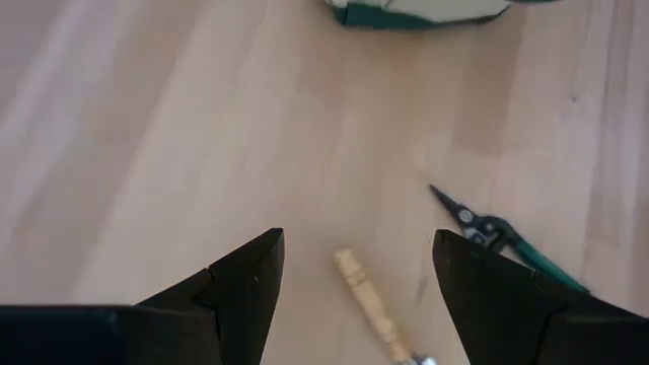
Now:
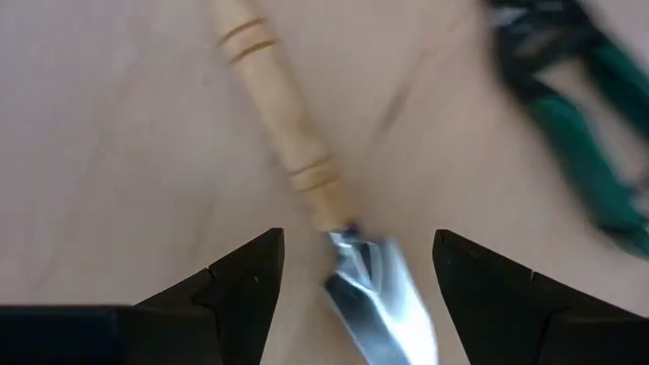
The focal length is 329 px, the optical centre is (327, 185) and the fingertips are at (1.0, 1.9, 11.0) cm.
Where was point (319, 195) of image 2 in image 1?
[397, 345]
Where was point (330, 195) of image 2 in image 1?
[401, 340]
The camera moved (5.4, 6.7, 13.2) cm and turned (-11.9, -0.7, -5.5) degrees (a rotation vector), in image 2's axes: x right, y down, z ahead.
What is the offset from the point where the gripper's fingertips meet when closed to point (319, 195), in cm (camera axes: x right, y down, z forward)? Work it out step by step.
Same point in image 1: (397, 345)
Lens distortion: small
Without the rotation = (397, 345) rotated by (11.9, 0.7, 5.5) degrees = (384, 273)
Disparity in y = 273 - 195 = 78 px
Pixels from centre = 273 - 185 = 88 px
Depth = (focal length · move down - pixels from centre · move ahead) / disparity = (329 · 6.7 - 88 · 13.2) / 78 = (2204.3 - 1161.6) / 78 = 1042.7 / 78 = 13.4 cm
Right of the camera = (x - centre x) · depth / focal length = (319 - 327) · 13.4 / 329 = -0.3 cm
Down from the camera = (y - centre y) · depth / focal length = (195 - 185) · 13.4 / 329 = 0.4 cm
Offset = (right, down, depth) - fingertips = (-0.3, 0.4, 13.4) - (1.0, 1.9, 11.0) = (-1.3, -1.5, 2.4) cm
If I closed now, would that point be between the fingertips? no
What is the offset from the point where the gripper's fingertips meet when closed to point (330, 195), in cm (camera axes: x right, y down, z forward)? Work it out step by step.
Same point in image 1: (401, 340)
Lens distortion: small
Without the rotation = (401, 340) rotated by (11.9, 0.7, 5.5) degrees = (389, 269)
Disparity in y = 269 - 195 = 74 px
Pixels from centre = 269 - 185 = 84 px
Depth = (focal length · move down - pixels from centre · move ahead) / disparity = (329 · 6.7 - 84 · 13.2) / 74 = (2204.3 - 1108.8) / 74 = 1095.5 / 74 = 14.8 cm
Right of the camera = (x - centre x) · depth / focal length = (330 - 327) · 14.8 / 329 = 0.1 cm
Down from the camera = (y - centre y) · depth / focal length = (195 - 185) · 14.8 / 329 = 0.4 cm
Offset = (right, down, depth) - fingertips = (0.1, 0.4, 14.8) - (1.0, 1.9, 11.0) = (-0.9, -1.5, 3.8) cm
If I closed now, would that point be between the fingertips? no
